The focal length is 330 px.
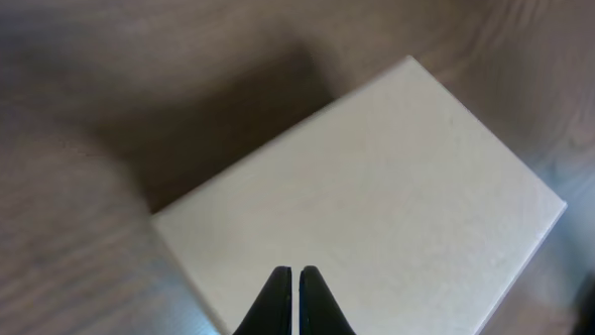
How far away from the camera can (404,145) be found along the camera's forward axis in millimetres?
194

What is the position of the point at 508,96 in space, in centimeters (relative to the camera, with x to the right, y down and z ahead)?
(28.3, -9.5, 43.7)

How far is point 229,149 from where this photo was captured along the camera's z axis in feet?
0.870

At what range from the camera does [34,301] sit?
20.0 centimetres

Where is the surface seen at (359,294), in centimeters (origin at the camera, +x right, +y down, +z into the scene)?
(3.1, 6.4, 16.5)

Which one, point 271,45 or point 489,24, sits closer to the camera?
point 271,45

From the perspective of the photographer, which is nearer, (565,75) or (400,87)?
(400,87)

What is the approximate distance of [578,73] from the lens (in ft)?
1.725

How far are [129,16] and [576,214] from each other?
60.6 centimetres

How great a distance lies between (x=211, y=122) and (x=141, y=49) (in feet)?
0.243

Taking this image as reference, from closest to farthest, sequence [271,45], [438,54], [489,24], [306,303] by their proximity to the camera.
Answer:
[306,303], [271,45], [438,54], [489,24]

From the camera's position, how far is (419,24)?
378mm

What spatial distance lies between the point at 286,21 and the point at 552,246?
0.449m

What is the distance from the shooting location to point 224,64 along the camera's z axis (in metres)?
0.272

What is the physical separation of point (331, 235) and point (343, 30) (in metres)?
0.236

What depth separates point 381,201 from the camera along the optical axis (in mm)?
184

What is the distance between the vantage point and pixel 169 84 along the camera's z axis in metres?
0.251

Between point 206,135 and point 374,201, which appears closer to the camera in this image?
point 374,201

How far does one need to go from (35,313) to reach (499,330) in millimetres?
444

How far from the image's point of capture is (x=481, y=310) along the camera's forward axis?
0.173 meters

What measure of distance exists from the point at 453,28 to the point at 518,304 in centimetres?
34.6

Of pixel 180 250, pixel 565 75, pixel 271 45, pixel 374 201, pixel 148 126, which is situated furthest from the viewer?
pixel 565 75

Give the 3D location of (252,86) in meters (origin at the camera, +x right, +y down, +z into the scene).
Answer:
(-0.039, -0.070, 0.281)
